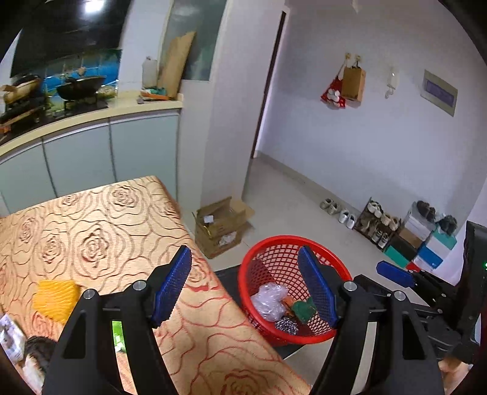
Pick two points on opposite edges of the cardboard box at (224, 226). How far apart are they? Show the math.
Real size ≈ 30.4 cm
Opposite edges: (211, 203), (235, 246)
Size in the image = √((235 − 211)² + (246 − 203)²) = 49 px
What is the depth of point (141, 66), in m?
0.933
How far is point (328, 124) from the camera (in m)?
1.644
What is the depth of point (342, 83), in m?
1.308
